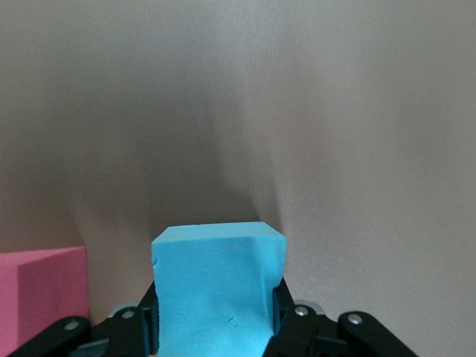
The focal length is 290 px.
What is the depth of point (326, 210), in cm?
19.9
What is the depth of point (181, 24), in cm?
21.4
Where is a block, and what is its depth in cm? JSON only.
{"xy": [219, 271], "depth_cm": 12.9}
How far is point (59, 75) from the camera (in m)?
0.208
